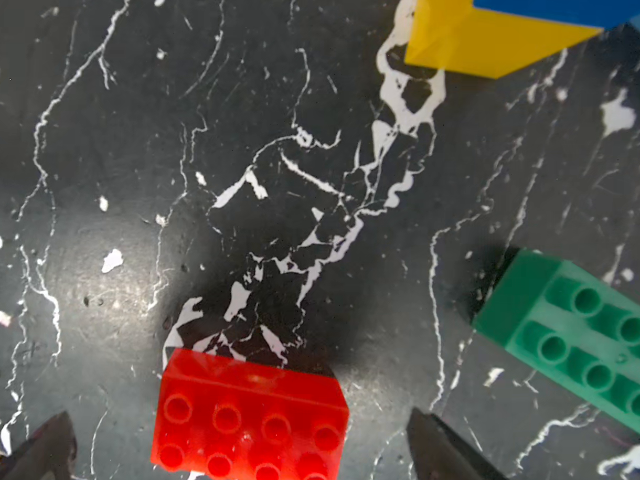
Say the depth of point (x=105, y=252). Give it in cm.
11.7 centimetres
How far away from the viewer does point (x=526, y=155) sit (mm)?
138 millimetres
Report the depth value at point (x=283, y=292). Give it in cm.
13.1 centimetres
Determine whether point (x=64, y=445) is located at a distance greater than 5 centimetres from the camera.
yes
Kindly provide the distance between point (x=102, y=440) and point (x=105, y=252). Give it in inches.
2.8 inches
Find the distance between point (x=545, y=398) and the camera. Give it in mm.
153 millimetres
